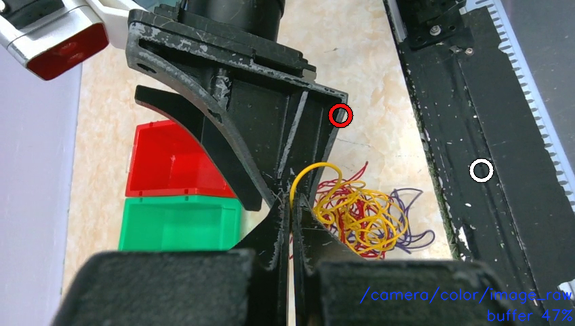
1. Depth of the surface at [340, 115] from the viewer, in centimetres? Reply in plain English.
Roughly 14.9 centimetres from the viewpoint.
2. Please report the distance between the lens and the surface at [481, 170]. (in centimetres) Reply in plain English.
34.6 centimetres from the camera.
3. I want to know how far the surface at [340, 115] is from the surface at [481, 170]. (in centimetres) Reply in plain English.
Estimated: 28.4 centimetres.
